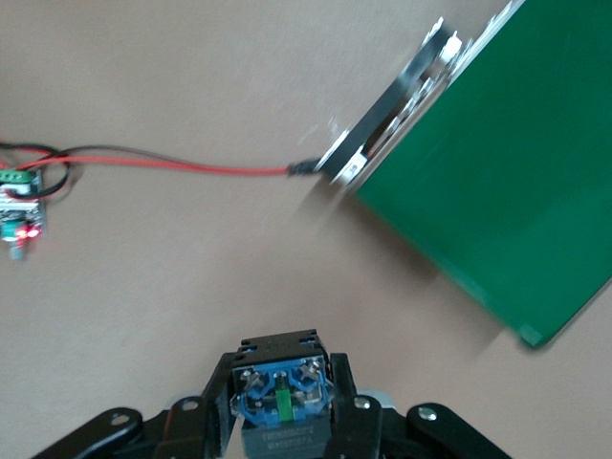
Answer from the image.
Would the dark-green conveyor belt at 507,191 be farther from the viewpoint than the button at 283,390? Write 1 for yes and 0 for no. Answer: 1
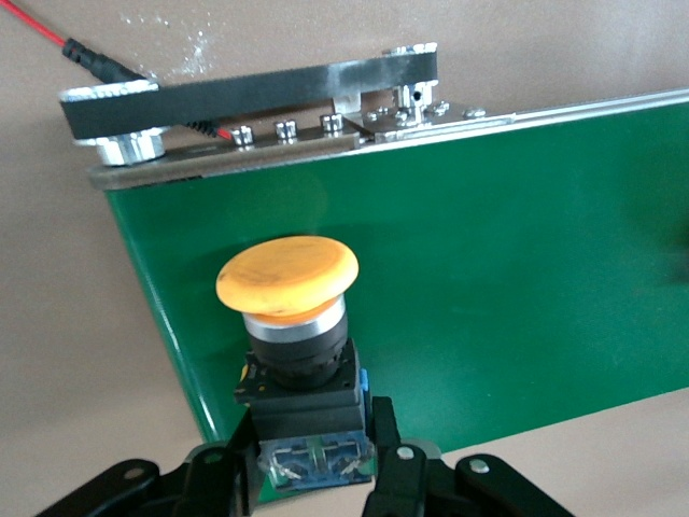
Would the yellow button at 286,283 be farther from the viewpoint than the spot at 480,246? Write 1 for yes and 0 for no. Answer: 0
